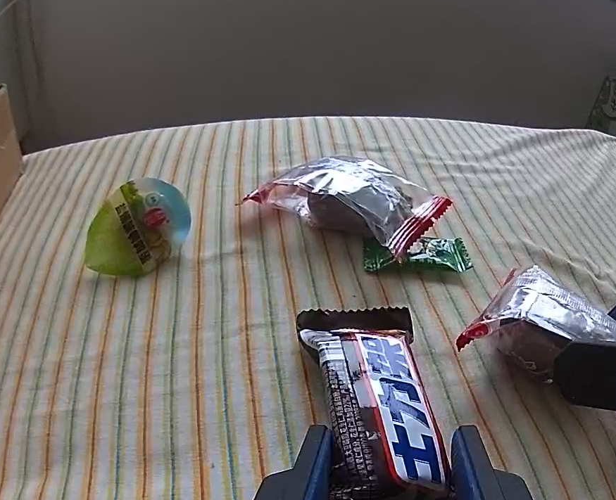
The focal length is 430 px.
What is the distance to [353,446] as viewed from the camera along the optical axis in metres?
0.102

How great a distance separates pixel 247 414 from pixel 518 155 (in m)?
0.262

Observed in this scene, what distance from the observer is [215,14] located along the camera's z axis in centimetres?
58.9

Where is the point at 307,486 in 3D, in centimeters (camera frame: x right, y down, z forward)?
(-0.2, 4.9, 8.1)

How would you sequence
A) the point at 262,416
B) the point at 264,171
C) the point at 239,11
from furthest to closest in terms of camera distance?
the point at 239,11 > the point at 264,171 > the point at 262,416

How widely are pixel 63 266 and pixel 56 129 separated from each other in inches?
24.59

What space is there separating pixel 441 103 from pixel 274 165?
0.593 meters

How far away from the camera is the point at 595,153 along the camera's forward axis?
0.315 metres

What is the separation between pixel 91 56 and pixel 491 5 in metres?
0.657

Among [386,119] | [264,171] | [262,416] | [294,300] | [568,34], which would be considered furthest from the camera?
[568,34]

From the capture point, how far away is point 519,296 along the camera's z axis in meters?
0.134

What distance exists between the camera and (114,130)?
0.682 metres

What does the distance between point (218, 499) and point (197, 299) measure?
8.1 cm

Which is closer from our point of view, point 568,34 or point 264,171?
point 264,171

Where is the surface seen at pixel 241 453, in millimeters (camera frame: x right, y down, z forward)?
(-22, 60, 120)

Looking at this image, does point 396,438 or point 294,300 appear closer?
point 396,438

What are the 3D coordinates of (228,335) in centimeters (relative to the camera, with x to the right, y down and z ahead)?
(-3.0, 3.0, 15.6)

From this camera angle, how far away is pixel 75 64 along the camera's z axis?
0.593 meters

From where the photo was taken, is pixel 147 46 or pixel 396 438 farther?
pixel 147 46

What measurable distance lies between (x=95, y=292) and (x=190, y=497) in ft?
0.326

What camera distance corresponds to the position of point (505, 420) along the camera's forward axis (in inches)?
5.05

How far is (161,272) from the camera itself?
0.180 meters

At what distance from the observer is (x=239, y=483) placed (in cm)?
11.2
